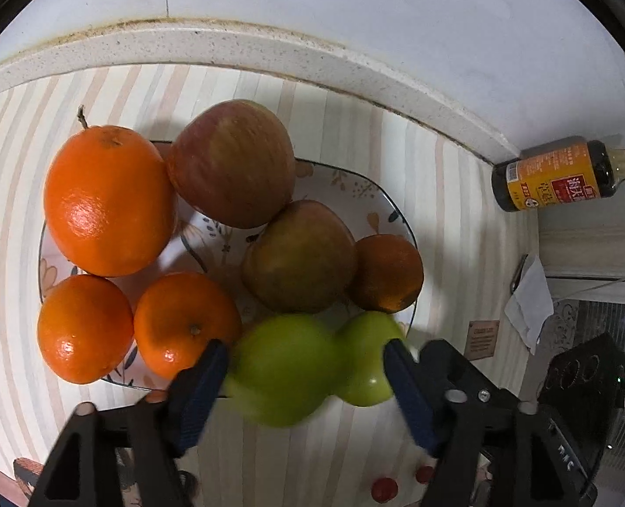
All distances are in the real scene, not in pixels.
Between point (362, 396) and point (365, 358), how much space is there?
1.02 inches

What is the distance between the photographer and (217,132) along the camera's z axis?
0.327ft

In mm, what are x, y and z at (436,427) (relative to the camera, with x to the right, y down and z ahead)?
(38, 51, 62)

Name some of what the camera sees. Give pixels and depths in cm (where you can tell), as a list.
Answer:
- dark sauce bottle (561, 173)
- patterned plate (383, 201): 19.8 cm
- stone ledge (259, 44): 16.4 cm

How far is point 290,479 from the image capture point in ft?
0.619

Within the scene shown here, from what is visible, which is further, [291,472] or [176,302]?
[291,472]

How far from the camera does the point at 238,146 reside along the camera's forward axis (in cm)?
10.4

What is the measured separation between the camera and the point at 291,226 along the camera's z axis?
132 millimetres

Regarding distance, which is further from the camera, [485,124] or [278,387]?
[485,124]

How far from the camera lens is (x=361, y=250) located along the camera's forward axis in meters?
0.168

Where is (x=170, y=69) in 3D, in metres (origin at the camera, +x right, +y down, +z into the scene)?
(-0.121, -0.164, 0.170)

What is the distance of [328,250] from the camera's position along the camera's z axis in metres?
0.134

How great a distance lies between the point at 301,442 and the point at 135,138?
0.255 metres

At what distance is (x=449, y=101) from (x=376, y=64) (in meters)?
0.088

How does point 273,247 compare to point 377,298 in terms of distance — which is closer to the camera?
point 273,247

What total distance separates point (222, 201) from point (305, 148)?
0.118 metres

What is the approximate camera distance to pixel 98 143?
8.8 cm

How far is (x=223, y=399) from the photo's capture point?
17.6 centimetres
